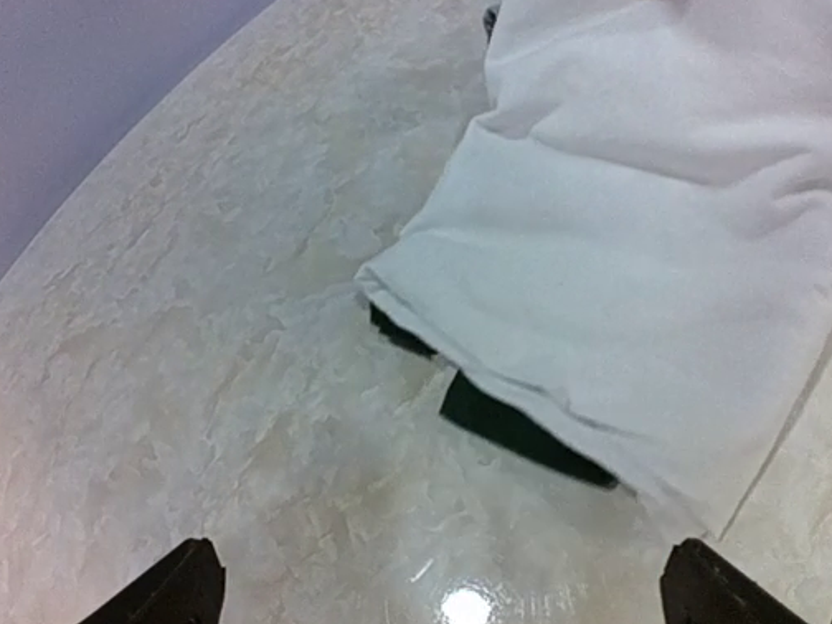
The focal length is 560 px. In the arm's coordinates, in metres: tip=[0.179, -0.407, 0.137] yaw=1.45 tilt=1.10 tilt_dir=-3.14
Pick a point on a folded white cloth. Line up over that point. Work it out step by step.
Folded white cloth: at (692, 184)
Going straight down, the gripper lands at: (520, 621)
Offset right in the image: about 0.096 m
Offset up in the image: about 0.159 m
Image right, in the arm's axes = (cos(yaw), sin(yaw)) = (cos(1.45), sin(1.45)) = (0.121, 0.993)
Image up, in the arm's axes = (-sin(yaw), cos(yaw)) = (-0.993, 0.121)
Move = offset right * image right + offset up * image up = 0.096 * (0.121, 0.993) + 0.159 * (-0.993, 0.121) = (-0.146, 0.115) m
New position = tip + move = (0.179, -0.407) + (-0.146, 0.115) = (0.033, -0.292) m
Distance to move = sqrt((-0.146)^2 + 0.115^2) = 0.186 m
Lined up already (within 0.02 m)? 0.186 >= 0.02, so no
